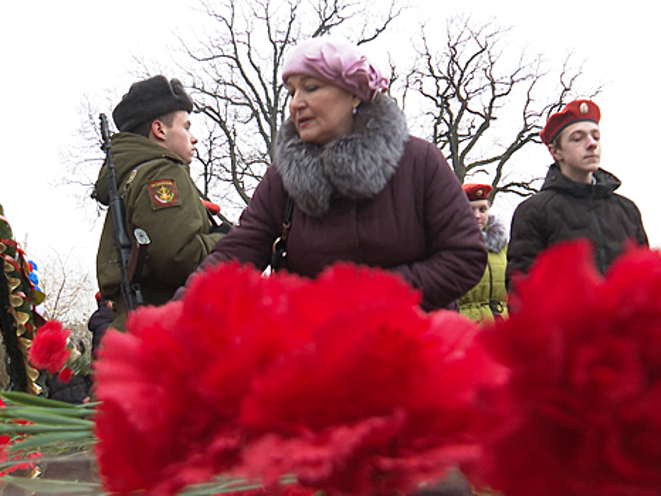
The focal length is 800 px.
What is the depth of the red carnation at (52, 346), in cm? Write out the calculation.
Endpoints: (52, 319), (52, 373)
Physical size ≈ 10.5 cm
Size in pixels = 373 − 319 = 54 px
Depth = focal length × physical size ÷ size in pixels = 800 × 10.5 ÷ 54 = 155.6 cm
